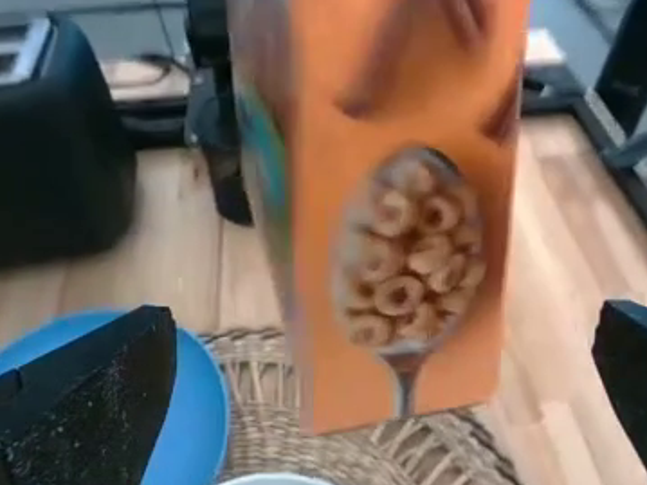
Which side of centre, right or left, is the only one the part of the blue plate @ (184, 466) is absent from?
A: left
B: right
B
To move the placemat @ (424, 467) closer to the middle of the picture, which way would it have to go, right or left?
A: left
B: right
A
